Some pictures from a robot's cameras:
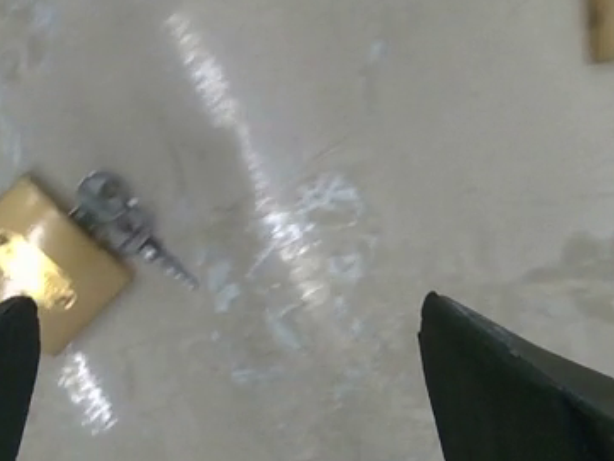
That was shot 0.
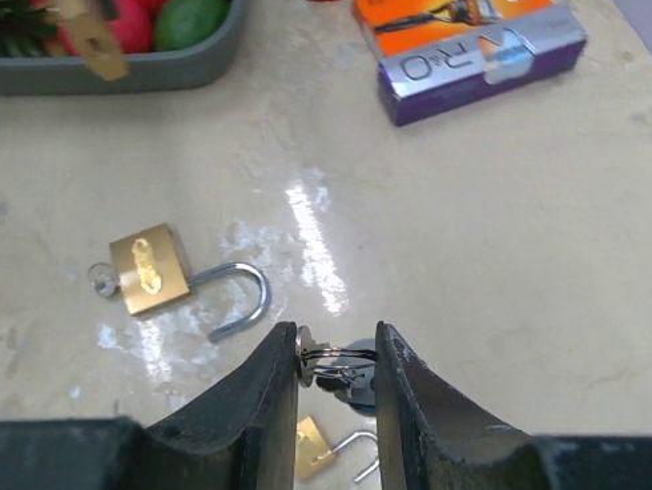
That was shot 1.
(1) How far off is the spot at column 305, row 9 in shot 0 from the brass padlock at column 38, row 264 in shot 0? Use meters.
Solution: 0.141 m
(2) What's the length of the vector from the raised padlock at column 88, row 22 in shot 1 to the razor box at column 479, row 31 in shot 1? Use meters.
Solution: 0.391 m
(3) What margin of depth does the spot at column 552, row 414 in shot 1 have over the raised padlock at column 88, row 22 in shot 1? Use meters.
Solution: 0.210 m
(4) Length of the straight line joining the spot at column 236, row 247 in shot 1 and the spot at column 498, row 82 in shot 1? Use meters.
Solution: 0.279 m
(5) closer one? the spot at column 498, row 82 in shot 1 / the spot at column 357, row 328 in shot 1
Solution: the spot at column 357, row 328 in shot 1
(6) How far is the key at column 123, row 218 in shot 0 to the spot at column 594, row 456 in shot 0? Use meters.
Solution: 0.207 m
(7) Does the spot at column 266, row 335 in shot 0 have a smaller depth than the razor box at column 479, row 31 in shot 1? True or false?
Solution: true
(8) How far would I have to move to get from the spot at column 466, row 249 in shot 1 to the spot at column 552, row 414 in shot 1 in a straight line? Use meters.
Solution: 0.146 m
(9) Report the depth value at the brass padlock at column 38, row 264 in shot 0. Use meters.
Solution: 0.238 m
